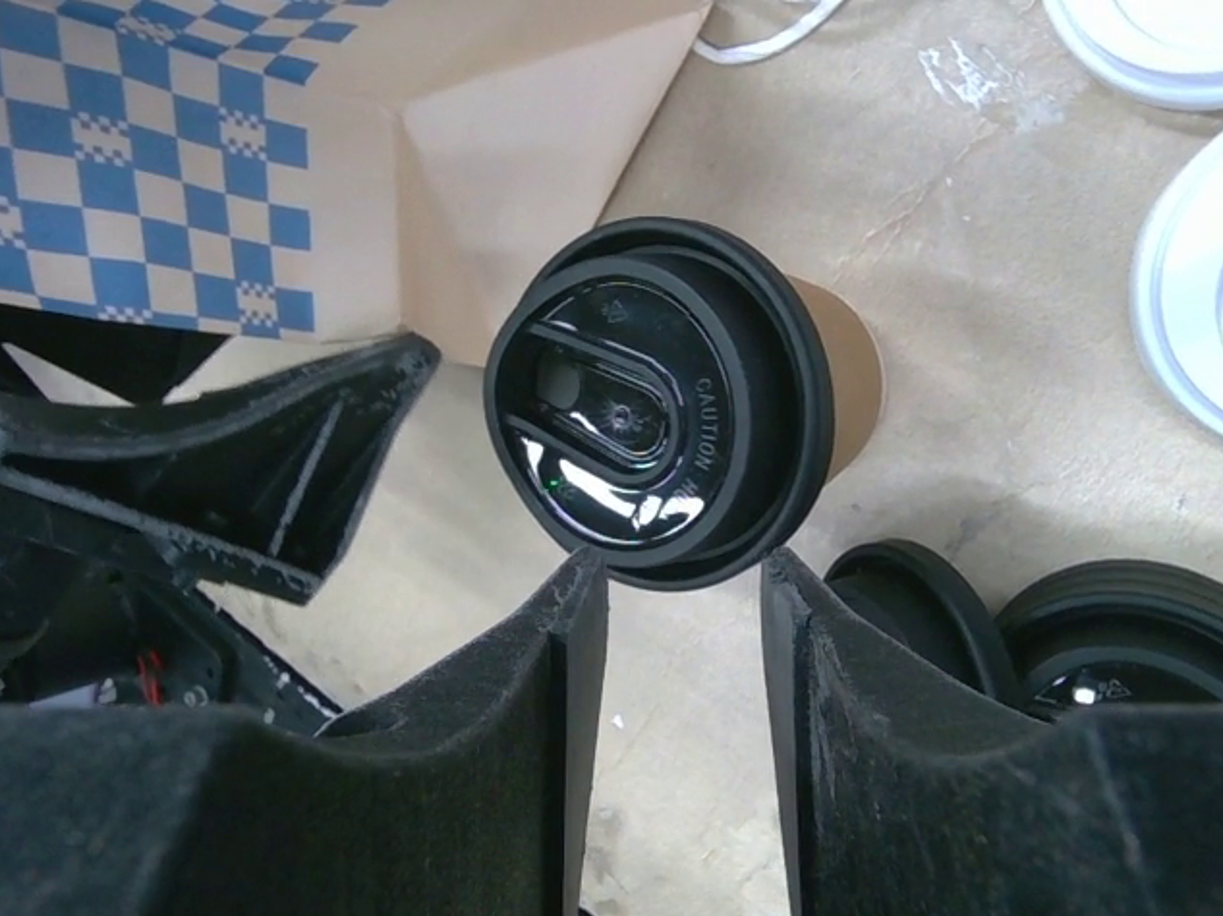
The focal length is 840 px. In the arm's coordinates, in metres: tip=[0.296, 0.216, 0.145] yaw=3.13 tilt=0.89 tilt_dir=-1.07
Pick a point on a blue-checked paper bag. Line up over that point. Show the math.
Blue-checked paper bag: at (310, 169)
Where the gripper would land: (782, 523)
Error right in the picture ≈ -0.138 m
Error up in the picture ≈ 0.087 m
Picture right, in the arm's axes = (cos(yaw), sin(yaw)) = (cos(3.13), sin(3.13)) = (-1.000, 0.012)
Picture up, in the arm's axes = (-sin(yaw), cos(yaw)) = (-0.012, -1.000)
Move = error right * picture right + error up * picture up = -0.138 * (-1.000, 0.012) + 0.087 * (-0.012, -1.000) = (0.137, -0.089) m
Target = tip + move = (0.296, 0.216) + (0.137, -0.089) = (0.433, 0.127) m
Distance to move = sqrt(0.137^2 + (-0.089)^2) = 0.163 m
Lined up before the move (within 0.02 m)? 0.163 >= 0.02, so no
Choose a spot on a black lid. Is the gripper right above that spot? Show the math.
Black lid: at (655, 381)
Where the gripper would land: (782, 523)
Error right in the picture ≈ -0.027 m
Error up in the picture ≈ 0.031 m
Picture right, in the arm's axes = (cos(yaw), sin(yaw)) = (cos(3.13), sin(3.13)) = (-1.000, 0.012)
Picture up, in the arm's axes = (-sin(yaw), cos(yaw)) = (-0.012, -1.000)
Move = error right * picture right + error up * picture up = -0.027 * (-1.000, 0.012) + 0.031 * (-0.012, -1.000) = (0.027, -0.031) m
Target = tip + move = (0.296, 0.216) + (0.027, -0.031) = (0.323, 0.185) m
Distance to move = sqrt(0.027^2 + (-0.031)^2) = 0.041 m
Lined up (within 0.02 m)? 0.041 >= 0.02, so no
